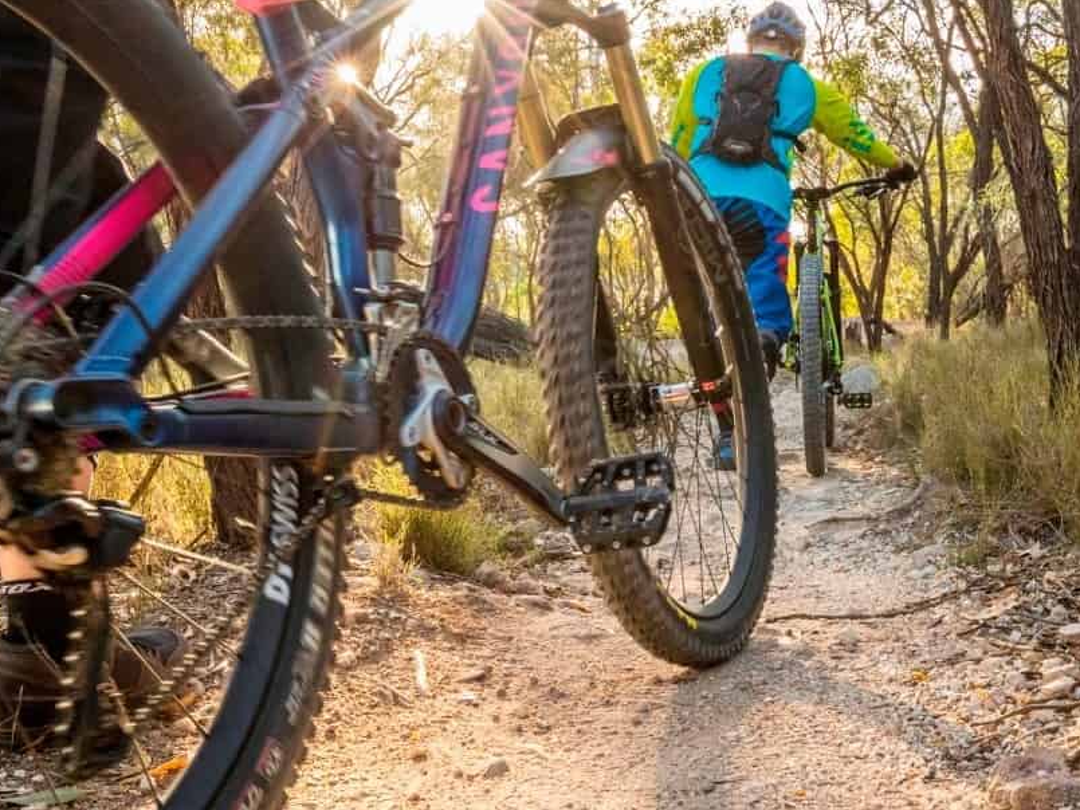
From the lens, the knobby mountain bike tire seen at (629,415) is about 2.2 metres away.
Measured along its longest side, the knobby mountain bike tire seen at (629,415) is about 0.7 metres.
